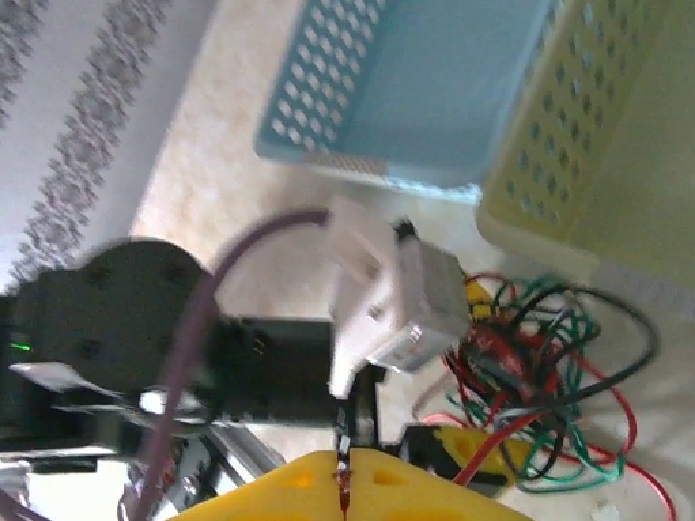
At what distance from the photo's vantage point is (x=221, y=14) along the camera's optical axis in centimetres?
69.1

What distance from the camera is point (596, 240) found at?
297mm

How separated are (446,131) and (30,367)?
0.30 metres

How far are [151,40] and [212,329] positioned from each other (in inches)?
25.86

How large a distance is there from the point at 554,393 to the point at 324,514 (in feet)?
0.76

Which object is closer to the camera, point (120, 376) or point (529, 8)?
point (120, 376)

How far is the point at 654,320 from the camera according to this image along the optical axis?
0.885ft

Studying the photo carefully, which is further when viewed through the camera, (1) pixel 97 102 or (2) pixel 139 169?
(2) pixel 139 169

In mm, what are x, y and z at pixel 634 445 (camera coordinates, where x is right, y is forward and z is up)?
(141, 260, -91)

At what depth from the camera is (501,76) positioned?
36.7 cm

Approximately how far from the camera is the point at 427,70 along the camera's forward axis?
0.41 metres

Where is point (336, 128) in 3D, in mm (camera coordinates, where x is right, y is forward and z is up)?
(-9, 453, 110)

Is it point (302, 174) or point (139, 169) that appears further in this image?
point (139, 169)

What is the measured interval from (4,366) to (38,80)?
1.803 ft

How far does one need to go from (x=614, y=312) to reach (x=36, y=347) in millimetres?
269

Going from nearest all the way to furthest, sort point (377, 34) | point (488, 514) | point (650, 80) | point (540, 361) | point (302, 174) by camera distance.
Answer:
1. point (488, 514)
2. point (540, 361)
3. point (650, 80)
4. point (377, 34)
5. point (302, 174)

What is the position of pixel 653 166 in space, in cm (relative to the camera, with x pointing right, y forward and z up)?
(16.2, 28.6, 4.9)

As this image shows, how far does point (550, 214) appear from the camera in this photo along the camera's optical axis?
0.940 ft

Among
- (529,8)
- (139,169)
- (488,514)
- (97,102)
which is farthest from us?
(139,169)

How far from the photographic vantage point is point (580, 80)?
27.0 centimetres

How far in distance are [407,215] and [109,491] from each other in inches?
18.42

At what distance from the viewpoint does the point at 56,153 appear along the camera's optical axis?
687mm

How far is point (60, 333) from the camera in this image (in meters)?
0.18
